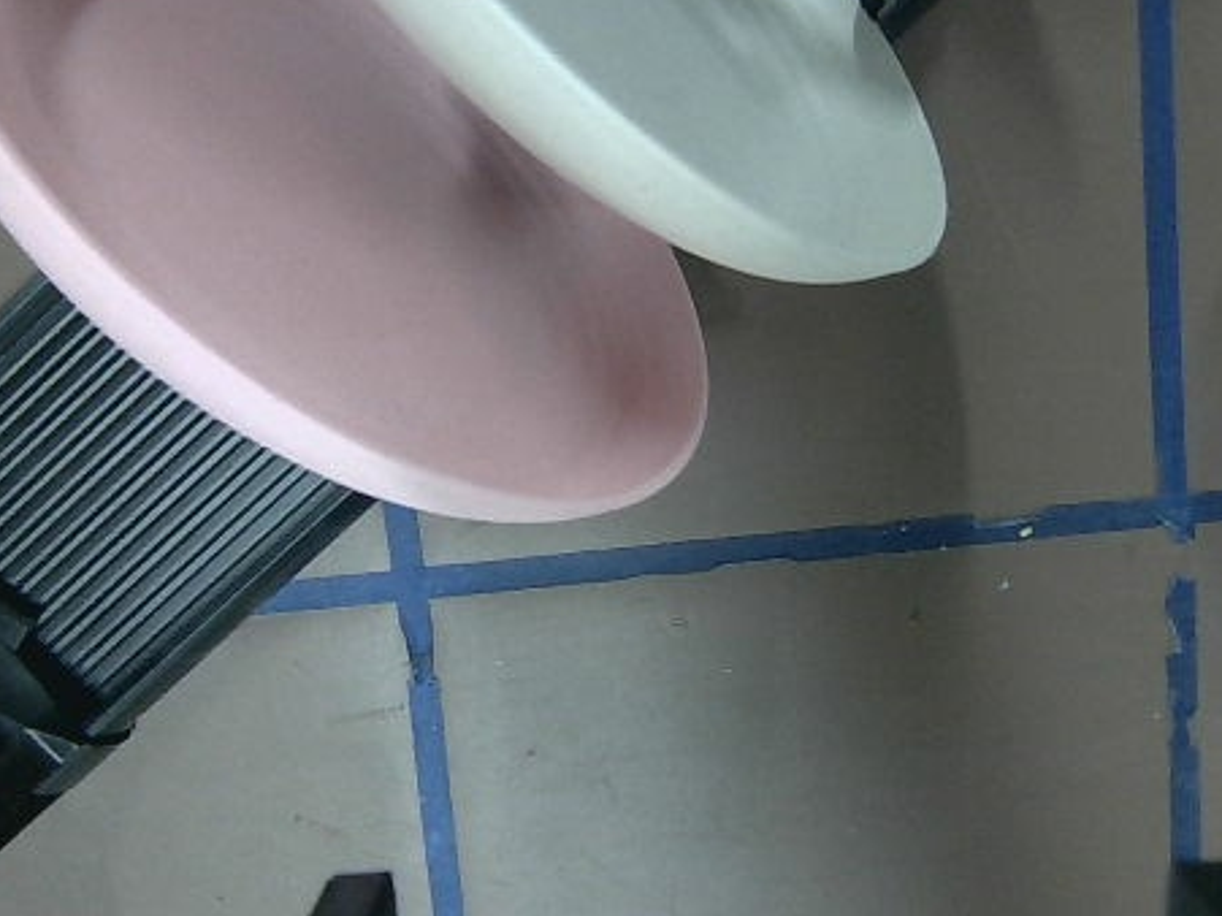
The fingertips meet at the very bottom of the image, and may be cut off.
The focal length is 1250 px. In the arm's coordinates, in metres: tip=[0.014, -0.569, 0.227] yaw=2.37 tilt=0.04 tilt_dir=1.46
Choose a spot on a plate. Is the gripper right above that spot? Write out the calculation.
Plate: pixel (182, 104)
Going straight down, the gripper lands at: (696, 529)
Error right in the picture ≈ -0.109 m
Error up in the picture ≈ 0.114 m
Picture right, in the arm's axes = (cos(yaw), sin(yaw)) = (cos(2.37), sin(2.37)) = (-0.717, 0.697)
Picture up, in the arm's axes = (-sin(yaw), cos(yaw)) = (-0.697, -0.717)
Move = error right × picture right + error up × picture up = -0.109 × (-0.717, 0.697) + 0.114 × (-0.697, -0.717) = (-0.001, -0.158) m
Target = tip + move = (0.014, -0.569) + (-0.001, -0.158) = (0.013, -0.727) m
Distance to move = √((-0.001)² + (-0.158)²) = 0.158 m
Lined up (within 0.02 m)? 0.158 ≥ 0.02, so no
